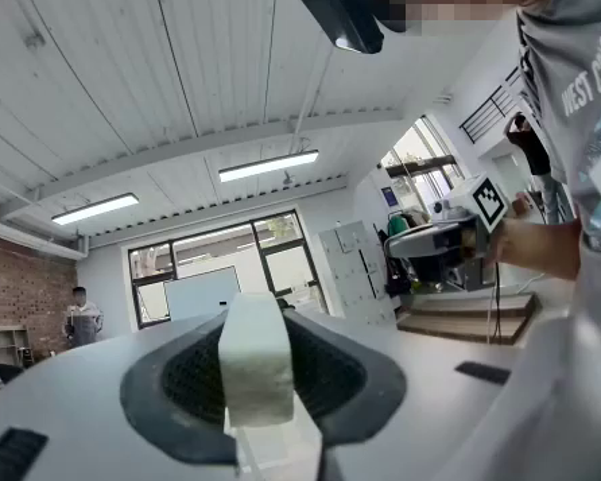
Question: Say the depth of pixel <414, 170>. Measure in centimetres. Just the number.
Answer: 338.7

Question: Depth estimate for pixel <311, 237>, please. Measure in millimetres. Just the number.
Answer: 3369

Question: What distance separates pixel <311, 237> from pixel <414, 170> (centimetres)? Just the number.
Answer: 217.6

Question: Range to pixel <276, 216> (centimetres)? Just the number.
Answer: 336.8

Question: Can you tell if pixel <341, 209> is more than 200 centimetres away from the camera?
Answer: yes

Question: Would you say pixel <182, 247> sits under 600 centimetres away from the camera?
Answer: yes

